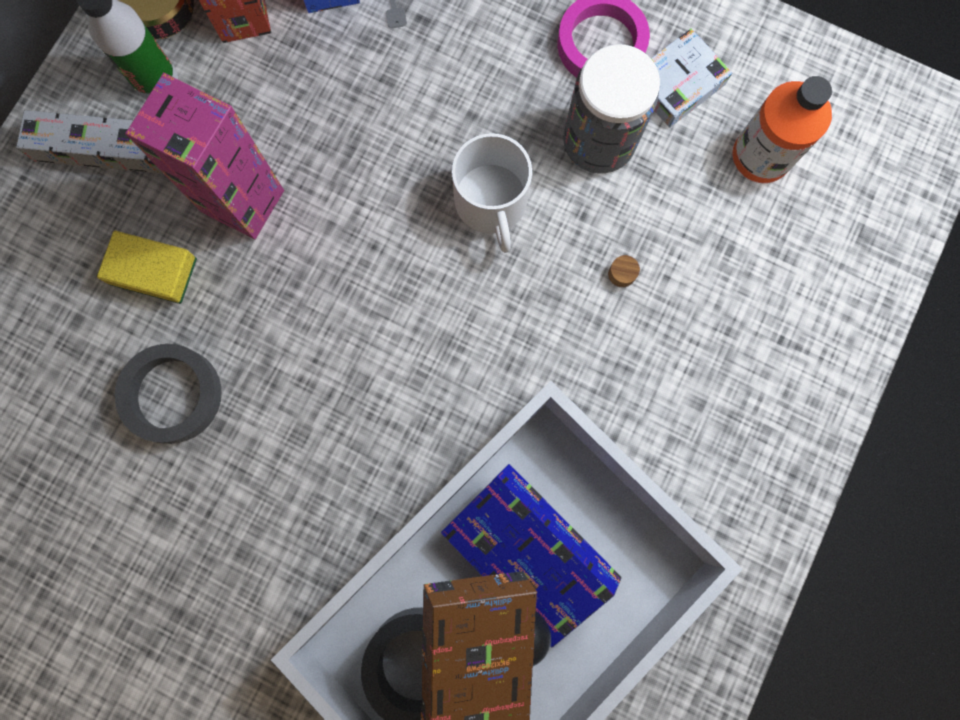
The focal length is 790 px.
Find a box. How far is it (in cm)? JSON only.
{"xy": [81, 142], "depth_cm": 87.7}
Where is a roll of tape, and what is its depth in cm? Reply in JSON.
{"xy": [138, 374], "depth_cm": 85.4}
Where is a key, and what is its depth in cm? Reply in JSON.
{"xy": [395, 16], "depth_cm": 94.3}
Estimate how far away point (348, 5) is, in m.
0.95
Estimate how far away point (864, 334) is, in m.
0.88
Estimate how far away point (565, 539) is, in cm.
77.1
